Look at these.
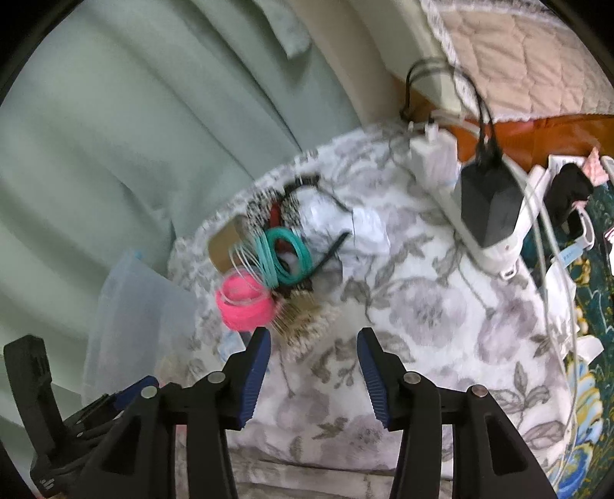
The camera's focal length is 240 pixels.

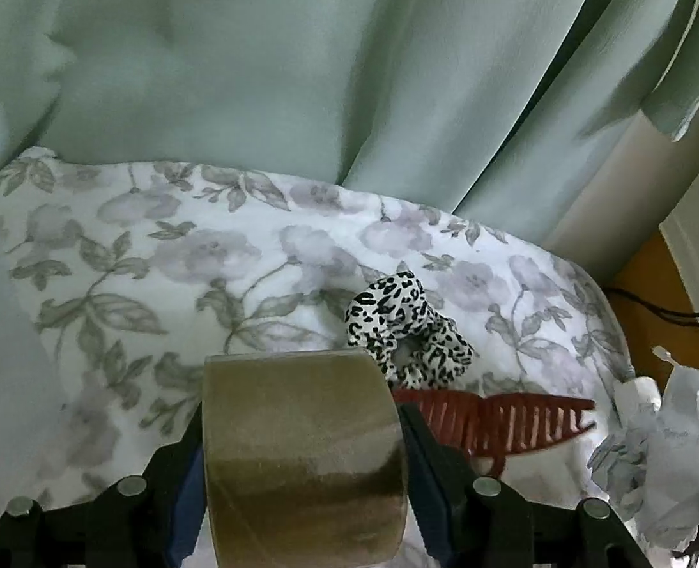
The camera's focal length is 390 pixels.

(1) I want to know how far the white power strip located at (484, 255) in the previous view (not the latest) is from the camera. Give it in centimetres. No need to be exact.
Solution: I'd say 16 centimeters.
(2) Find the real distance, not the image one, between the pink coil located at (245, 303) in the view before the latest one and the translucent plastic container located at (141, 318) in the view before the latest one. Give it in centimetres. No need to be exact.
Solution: It comes to 20 centimeters.
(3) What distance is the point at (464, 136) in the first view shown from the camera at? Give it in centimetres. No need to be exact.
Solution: 17 centimeters.
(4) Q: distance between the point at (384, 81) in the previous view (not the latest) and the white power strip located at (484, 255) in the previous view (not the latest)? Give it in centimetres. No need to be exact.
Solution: The distance is about 32 centimeters.
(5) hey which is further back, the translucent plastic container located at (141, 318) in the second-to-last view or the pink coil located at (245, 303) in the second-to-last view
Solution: My answer is the translucent plastic container.
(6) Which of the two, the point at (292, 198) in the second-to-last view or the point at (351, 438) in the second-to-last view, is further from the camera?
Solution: The farther one is the point at (292, 198) in the second-to-last view.
